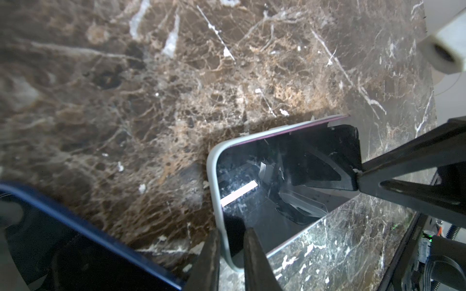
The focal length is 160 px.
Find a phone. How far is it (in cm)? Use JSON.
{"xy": [269, 170], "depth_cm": 10.7}
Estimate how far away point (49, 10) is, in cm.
6.6
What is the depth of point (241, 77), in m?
0.11
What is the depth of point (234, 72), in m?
0.11
